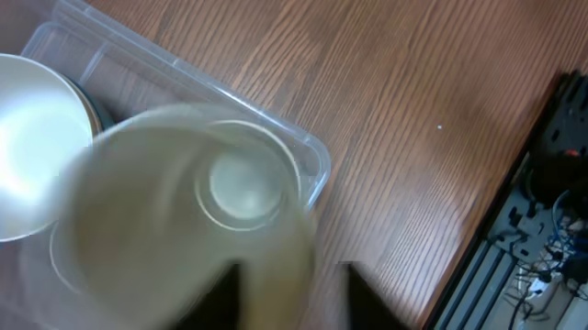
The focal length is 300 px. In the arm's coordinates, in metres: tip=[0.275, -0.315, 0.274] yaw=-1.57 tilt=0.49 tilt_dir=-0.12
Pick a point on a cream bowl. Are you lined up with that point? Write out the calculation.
Cream bowl: pixel (27, 137)
Spot straight below the gripper: (279, 199)
Error right in the picture ~ -0.274 m
Error up in the picture ~ 0.069 m
Picture right, in the arm's axes = (cos(yaw), sin(yaw)) = (cos(-1.57), sin(-1.57)) = (0.001, -1.000)
Picture up, in the arm's axes = (-sin(yaw), cos(yaw)) = (1.000, 0.001)
Move = error right * picture right + error up * picture up = -0.274 * (0.001, -1.000) + 0.069 * (1.000, 0.001) = (0.069, 0.274) m
Goal = tip + move = (0.275, -0.315) + (0.069, 0.274) = (0.344, -0.041) m
Distance to move = sqrt(0.069**2 + 0.274**2) = 0.283 m
Lined up (within 0.02 m)? 0.283 >= 0.02, so no
